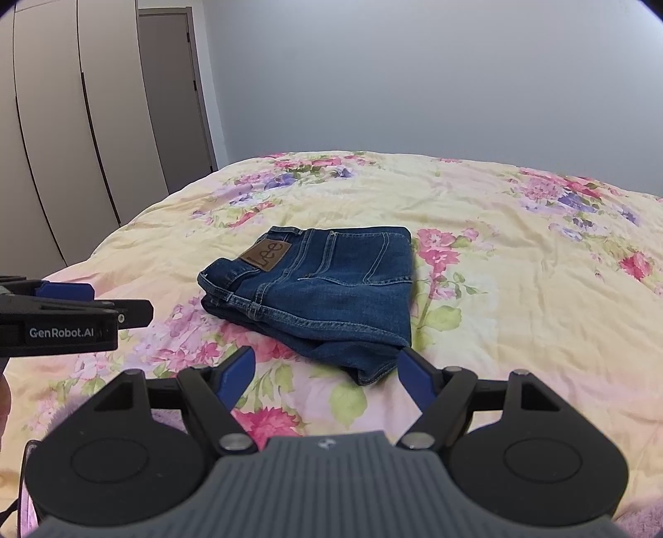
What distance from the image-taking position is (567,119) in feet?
4.26

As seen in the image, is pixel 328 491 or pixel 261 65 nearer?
pixel 328 491

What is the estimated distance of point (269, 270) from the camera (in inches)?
16.36

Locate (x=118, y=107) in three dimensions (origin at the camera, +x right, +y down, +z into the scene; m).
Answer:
(-1.273, -1.041, 1.354)

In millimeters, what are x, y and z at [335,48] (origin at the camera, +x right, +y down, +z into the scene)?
(55, -1690, 1825)

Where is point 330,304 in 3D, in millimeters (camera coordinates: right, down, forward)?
(2, 27, 321)

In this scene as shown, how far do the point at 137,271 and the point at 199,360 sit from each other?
26.6 centimetres

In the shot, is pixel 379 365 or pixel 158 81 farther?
pixel 158 81

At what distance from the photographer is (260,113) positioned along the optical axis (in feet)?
8.21

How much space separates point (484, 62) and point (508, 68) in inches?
6.24

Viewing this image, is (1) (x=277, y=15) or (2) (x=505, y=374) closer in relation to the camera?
(2) (x=505, y=374)

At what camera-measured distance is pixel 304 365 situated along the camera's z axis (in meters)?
0.31

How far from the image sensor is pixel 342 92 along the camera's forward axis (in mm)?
2020

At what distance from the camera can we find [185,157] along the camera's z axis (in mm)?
2552

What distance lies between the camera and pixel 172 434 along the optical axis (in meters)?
0.06

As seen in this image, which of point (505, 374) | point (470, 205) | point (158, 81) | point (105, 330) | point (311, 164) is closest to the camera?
point (105, 330)

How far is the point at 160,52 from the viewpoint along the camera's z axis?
188.1cm

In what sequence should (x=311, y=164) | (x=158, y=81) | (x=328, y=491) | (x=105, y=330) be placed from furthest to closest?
(x=158, y=81) > (x=311, y=164) > (x=105, y=330) > (x=328, y=491)

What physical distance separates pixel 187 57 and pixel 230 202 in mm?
2650

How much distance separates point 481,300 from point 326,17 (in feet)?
7.81

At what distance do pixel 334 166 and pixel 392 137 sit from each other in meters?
1.43

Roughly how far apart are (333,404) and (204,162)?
3.08m

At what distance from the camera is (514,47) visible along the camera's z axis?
1233mm
